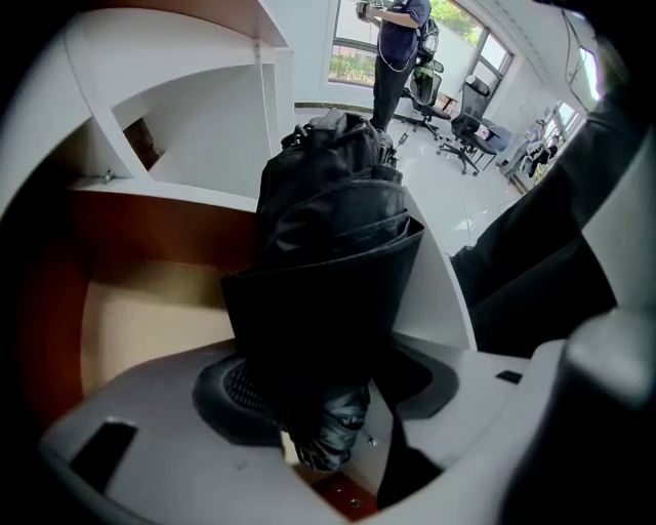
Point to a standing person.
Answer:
[395,40]

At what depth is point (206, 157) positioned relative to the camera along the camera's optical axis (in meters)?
0.42

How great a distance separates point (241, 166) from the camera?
0.51m

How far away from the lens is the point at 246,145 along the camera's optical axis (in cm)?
44.5

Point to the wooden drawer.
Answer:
(144, 308)

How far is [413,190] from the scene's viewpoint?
1128 mm

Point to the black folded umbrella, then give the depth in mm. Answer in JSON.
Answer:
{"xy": [328, 237], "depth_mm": 64}

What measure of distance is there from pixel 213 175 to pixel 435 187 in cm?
166.3

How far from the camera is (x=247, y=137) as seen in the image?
1.390 ft

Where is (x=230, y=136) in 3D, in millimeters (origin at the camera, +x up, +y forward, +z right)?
(425, 396, -336)

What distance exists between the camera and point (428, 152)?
151.9 cm

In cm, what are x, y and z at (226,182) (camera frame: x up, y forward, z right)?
(32.8, 54.2, -42.7)

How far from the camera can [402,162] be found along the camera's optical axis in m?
1.29

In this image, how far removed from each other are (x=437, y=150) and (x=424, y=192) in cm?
124.7

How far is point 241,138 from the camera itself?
41.9 centimetres
